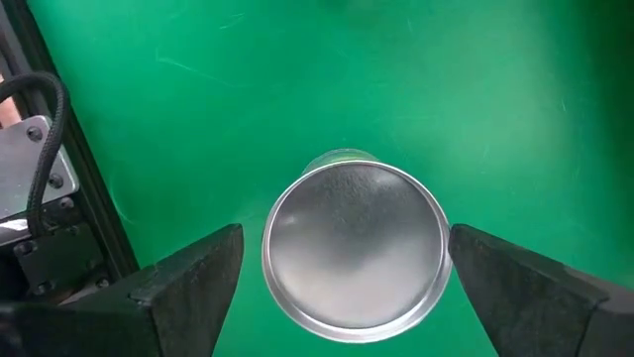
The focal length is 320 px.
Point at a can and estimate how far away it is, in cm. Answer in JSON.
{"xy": [358, 261], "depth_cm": 12.3}
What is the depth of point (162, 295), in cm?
6.1
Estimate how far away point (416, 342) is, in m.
0.219
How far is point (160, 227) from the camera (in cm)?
21.7
